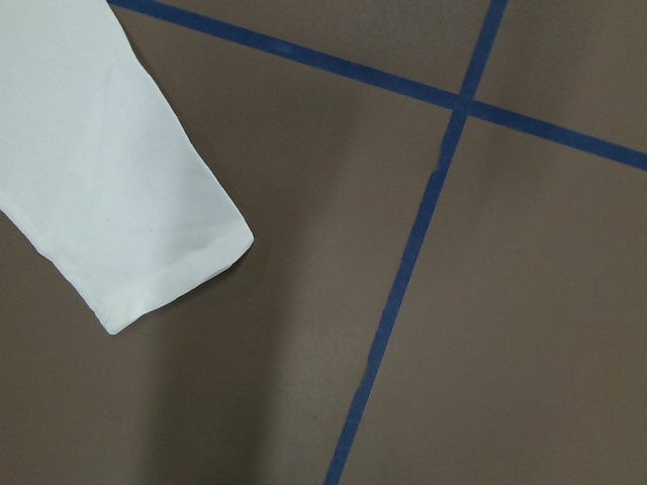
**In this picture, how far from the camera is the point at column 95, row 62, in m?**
~0.306m

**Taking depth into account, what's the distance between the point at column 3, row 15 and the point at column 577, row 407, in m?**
~0.466m

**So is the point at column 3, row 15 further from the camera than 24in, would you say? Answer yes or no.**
no

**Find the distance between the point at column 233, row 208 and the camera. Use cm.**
~31.3cm

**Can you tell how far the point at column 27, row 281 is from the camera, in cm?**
~33.1cm

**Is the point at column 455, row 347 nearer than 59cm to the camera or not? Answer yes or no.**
yes

